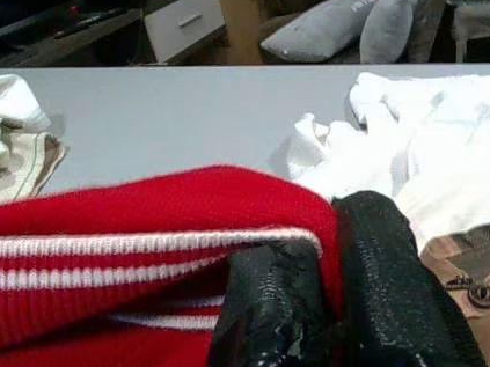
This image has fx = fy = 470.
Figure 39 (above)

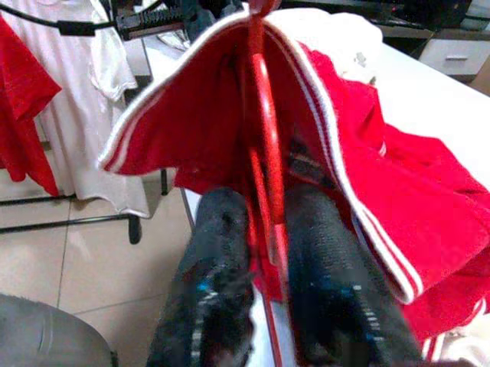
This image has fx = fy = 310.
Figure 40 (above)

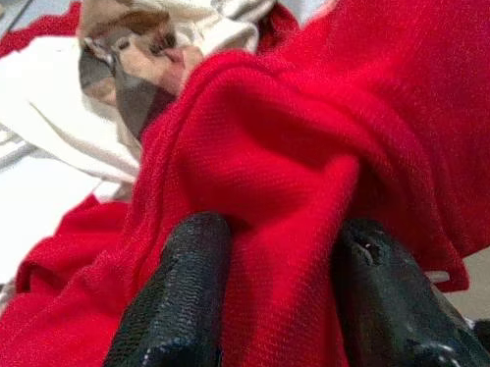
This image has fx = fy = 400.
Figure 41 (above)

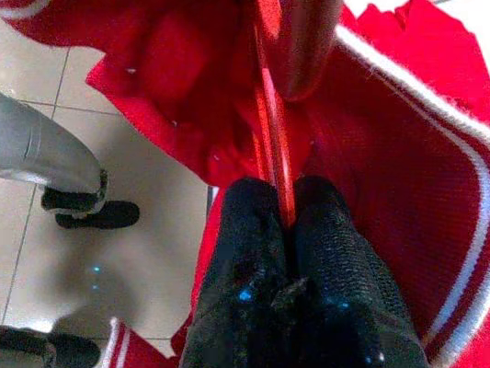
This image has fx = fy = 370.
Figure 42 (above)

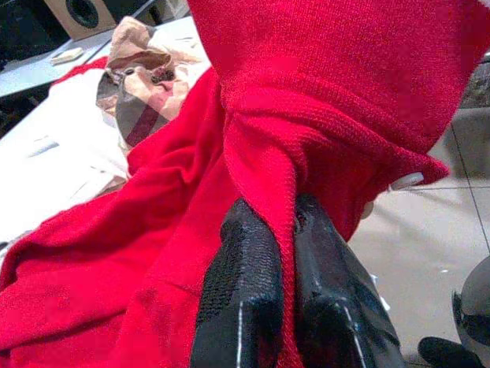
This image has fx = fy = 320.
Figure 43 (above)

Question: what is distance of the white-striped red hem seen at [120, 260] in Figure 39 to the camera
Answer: 0.084 m

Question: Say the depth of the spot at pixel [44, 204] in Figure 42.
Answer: 0.555 m

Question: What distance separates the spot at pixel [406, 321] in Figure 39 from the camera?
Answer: 0.058 m

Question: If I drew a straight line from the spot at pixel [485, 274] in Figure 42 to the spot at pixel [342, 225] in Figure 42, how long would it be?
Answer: 0.025 m

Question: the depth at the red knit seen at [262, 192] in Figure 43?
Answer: 0.075 m

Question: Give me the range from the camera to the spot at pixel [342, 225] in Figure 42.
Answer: 0.069 m

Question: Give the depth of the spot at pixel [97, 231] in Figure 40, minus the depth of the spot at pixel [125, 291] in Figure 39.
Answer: 0.987 m

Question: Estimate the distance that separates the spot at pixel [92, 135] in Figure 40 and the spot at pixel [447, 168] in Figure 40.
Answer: 0.938 m

